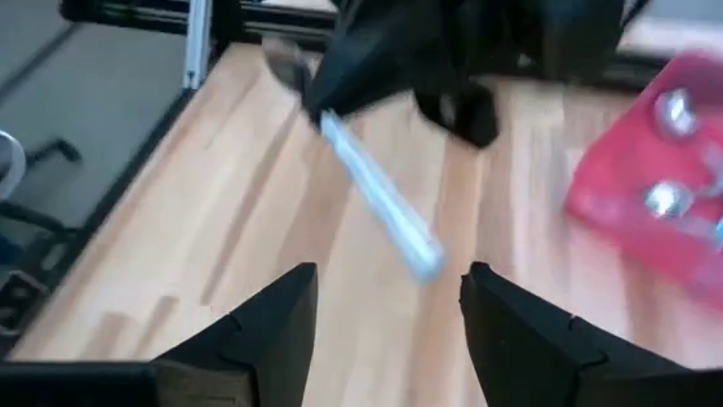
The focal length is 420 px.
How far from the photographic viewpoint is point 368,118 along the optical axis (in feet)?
1.649

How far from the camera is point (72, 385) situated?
0.110ft

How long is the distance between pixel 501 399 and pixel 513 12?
18.6 centimetres

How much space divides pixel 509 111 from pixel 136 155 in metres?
0.440

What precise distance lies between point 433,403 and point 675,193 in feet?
1.051

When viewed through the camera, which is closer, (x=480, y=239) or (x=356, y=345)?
(x=356, y=345)

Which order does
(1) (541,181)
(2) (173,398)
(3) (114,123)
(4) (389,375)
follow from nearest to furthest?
(2) (173,398)
(4) (389,375)
(1) (541,181)
(3) (114,123)

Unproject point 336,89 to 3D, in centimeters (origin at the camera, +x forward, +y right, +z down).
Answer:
(20.2, -1.2, -5.5)

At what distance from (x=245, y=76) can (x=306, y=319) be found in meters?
0.520

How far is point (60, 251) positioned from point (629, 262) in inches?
21.05

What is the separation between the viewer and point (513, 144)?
0.476 meters

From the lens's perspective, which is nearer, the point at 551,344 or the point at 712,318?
the point at 551,344

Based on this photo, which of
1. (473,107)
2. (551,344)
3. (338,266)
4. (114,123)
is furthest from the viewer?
(114,123)

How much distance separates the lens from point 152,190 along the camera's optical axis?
0.437 metres

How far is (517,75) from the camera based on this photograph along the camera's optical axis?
542 millimetres

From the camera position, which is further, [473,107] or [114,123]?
[114,123]

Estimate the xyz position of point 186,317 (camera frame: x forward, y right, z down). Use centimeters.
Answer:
(35.5, -15.2, 9.8)

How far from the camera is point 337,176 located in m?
0.449

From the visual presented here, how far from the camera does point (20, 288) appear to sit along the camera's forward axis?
331 mm

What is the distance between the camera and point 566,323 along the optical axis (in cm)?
7.1

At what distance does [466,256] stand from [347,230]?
0.376ft

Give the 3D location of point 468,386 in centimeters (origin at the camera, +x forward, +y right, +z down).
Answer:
(32.3, 8.2, 14.2)

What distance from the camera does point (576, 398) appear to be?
0.194 feet
